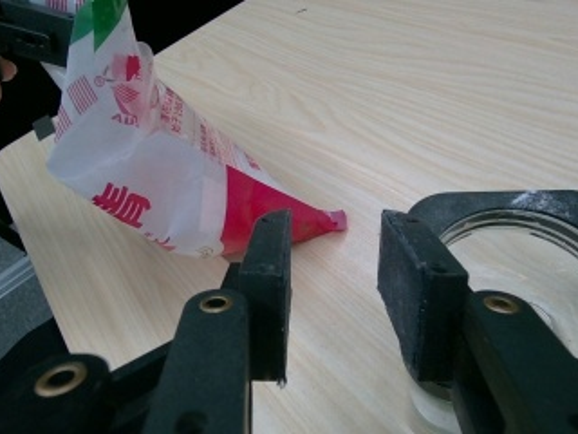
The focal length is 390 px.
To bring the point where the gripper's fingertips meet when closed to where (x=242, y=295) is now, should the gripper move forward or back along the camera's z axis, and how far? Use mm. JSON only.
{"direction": "back", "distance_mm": 39}

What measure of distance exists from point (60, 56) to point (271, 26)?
1.085 feet

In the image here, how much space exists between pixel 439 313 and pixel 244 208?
0.467 ft

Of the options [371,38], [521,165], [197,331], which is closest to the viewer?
[197,331]

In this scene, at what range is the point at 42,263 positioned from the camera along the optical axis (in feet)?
1.02

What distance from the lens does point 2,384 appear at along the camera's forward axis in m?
0.36

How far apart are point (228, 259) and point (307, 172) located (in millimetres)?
88

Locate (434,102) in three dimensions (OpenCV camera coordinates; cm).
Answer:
(11.5, -9.1, 30.7)

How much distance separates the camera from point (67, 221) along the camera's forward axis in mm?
335

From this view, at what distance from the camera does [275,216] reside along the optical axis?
0.10m

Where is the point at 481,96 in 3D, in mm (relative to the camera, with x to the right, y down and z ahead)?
(149, -93, 296)

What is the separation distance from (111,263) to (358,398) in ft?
0.66

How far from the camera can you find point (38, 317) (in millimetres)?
1160

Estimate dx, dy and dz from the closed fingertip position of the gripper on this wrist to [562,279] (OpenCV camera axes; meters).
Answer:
(0.086, 0.016, 0.025)

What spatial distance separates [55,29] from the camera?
0.577ft

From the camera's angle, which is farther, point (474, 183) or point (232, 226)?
point (474, 183)

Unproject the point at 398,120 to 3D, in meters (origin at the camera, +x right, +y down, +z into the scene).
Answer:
(0.086, -0.076, 0.305)

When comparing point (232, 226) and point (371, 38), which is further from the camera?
point (371, 38)

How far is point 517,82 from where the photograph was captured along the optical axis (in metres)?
0.30

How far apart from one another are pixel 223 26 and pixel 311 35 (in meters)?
0.14

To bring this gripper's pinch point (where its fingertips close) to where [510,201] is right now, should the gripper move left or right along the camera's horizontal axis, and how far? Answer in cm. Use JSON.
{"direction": "right", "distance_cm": 6.7}

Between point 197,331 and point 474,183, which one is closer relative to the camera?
point 197,331

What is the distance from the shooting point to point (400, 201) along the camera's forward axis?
25.4cm

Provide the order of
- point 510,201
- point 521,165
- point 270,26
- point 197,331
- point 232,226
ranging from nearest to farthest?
point 197,331 < point 510,201 < point 232,226 < point 521,165 < point 270,26

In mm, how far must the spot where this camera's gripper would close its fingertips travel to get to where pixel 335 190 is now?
167

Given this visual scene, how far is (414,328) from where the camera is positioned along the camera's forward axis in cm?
7.6

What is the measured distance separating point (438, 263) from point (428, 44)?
34.5 centimetres
